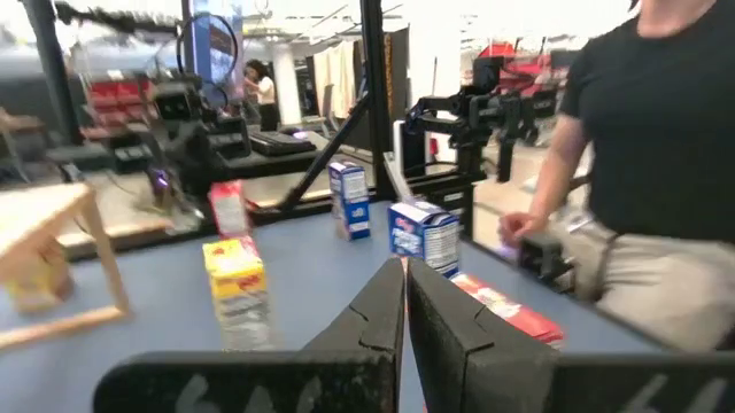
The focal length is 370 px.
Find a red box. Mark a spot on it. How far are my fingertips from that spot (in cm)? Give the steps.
Where the fingertips would meet: pixel (405, 275), depth ≈ 11.0 cm
Red box: pixel (227, 200), depth ≈ 52.8 cm
Forward = object depth − fingertip depth = 52.8 − 11.0 = 41.8 cm
Right of the fingertips ≈ -21.3 cm
Down from the fingertips ≈ -3.3 cm
Distance = √(forward² + right² + down²) = √(41.8² + (-21.3)² + (-3.3)²) = 47.0 cm
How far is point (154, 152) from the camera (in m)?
0.47
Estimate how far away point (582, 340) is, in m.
0.35
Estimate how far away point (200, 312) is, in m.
0.46
